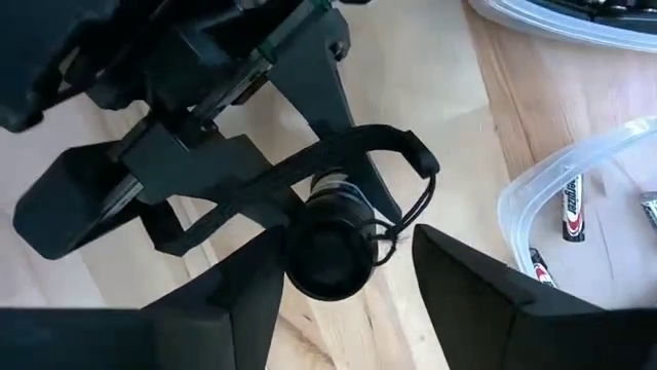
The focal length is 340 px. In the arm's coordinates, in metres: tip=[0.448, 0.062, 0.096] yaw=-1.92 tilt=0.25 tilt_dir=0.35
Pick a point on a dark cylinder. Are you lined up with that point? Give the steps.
Dark cylinder: at (332, 251)
Going straight down, the gripper lands at: (360, 242)
Error right in the picture ≈ -0.006 m
Error up in the picture ≈ 0.002 m
Picture right, in the arm's axes = (cos(yaw), sin(yaw)) = (cos(-1.92), sin(-1.92)) = (-0.342, -0.940)
Picture up, in the arm's axes = (-sin(yaw), cos(yaw)) = (0.940, -0.342)
Move = error right · picture right + error up · picture up = -0.006 · (-0.342, -0.940) + 0.002 · (0.940, -0.342) = (0.004, 0.005) m
New position = tip + move = (0.448, 0.062) + (0.004, 0.005) = (0.452, 0.067) m
Length of the move = √(0.004² + 0.005²) = 0.006 m
Lined up (within 0.02 m)? 0.006 < 0.02, so yes
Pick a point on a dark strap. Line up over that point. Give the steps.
Dark strap: at (322, 157)
Going straight down, the gripper lands at: (360, 242)
Error right in the picture ≈ -0.015 m
Error up in the picture ≈ 0.026 m
Picture right, in the arm's axes = (cos(yaw), sin(yaw)) = (cos(-1.92), sin(-1.92)) = (-0.342, -0.940)
Picture up, in the arm's axes = (-sin(yaw), cos(yaw)) = (0.940, -0.342)
Move = error right · picture right + error up · picture up = -0.015 · (-0.342, -0.940) + 0.026 · (0.940, -0.342) = (0.030, 0.005) m
New position = tip + move = (0.448, 0.062) + (0.030, 0.005) = (0.478, 0.067) m
Length of the move = √(0.030² + 0.005²) = 0.030 m
Already lined up (within 0.02 m)? 0.030 ≥ 0.02, so no
